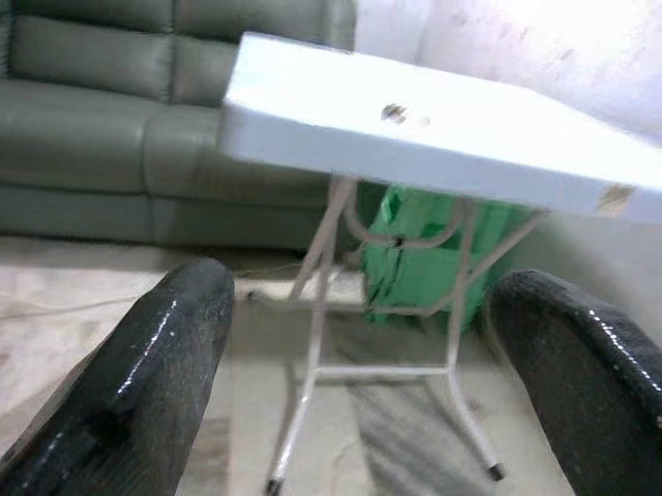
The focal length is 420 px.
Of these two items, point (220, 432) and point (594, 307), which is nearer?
point (594, 307)

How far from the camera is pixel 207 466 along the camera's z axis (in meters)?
0.821

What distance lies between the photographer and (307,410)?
3.153ft

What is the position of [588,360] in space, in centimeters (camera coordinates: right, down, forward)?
(4.2, 1.9, 6.9)

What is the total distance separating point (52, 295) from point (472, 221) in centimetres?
108.5

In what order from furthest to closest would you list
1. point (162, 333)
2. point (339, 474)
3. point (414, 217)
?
1. point (414, 217)
2. point (339, 474)
3. point (162, 333)

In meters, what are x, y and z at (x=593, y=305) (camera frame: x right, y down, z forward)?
(0.047, 0.011, 0.076)

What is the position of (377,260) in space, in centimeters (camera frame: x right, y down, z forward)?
(13.2, 4.7, 128.6)

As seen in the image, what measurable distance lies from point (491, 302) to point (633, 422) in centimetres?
4.6

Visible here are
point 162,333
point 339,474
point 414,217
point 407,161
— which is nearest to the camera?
point 162,333

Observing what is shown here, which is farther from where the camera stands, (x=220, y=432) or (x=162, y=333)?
(x=220, y=432)

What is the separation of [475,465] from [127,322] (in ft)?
3.429

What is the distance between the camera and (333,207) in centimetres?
73.3

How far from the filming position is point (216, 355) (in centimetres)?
9.1

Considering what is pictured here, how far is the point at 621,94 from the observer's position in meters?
0.956

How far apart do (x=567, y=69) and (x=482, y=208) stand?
0.427 metres

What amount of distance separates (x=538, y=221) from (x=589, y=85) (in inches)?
20.32

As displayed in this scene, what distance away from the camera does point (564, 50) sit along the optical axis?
3.716 ft

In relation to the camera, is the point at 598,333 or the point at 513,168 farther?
the point at 513,168

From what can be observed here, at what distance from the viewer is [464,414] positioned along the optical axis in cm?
94.8

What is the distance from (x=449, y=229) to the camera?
0.932 metres

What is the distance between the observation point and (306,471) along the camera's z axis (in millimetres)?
847

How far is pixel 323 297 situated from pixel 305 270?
68 mm
